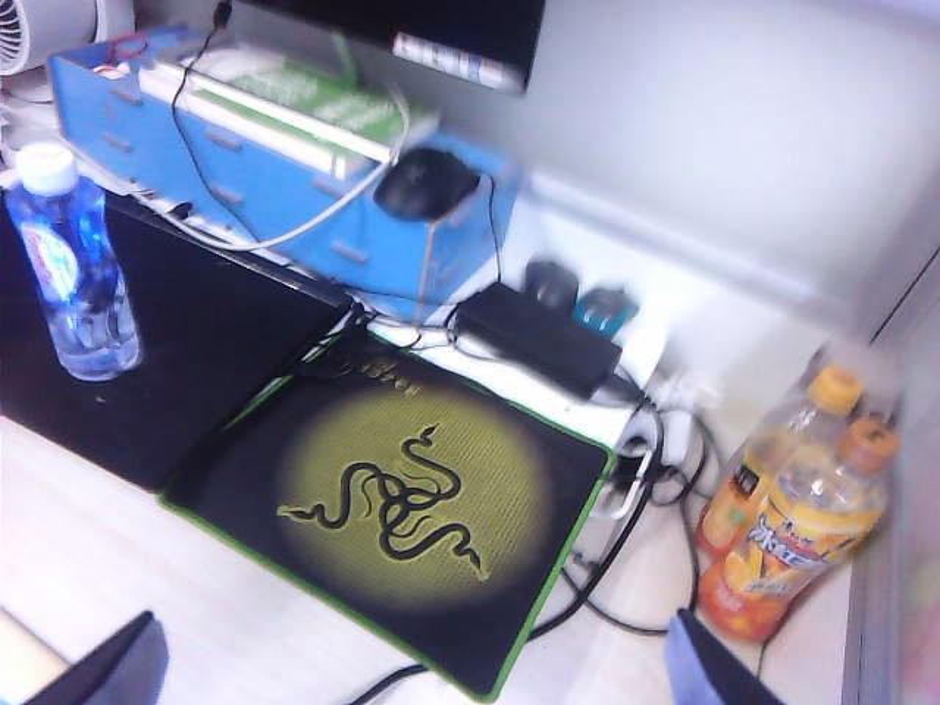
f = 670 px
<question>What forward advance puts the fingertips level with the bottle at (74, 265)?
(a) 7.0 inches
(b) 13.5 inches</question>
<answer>b</answer>
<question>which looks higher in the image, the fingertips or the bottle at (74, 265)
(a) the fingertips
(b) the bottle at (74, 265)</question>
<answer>b</answer>
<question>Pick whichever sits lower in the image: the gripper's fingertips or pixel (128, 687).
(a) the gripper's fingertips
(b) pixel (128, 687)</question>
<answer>b</answer>
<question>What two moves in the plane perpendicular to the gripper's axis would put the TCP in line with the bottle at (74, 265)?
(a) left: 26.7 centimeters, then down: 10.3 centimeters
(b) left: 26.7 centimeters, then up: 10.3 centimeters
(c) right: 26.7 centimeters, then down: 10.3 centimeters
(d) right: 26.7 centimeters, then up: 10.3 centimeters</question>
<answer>a</answer>
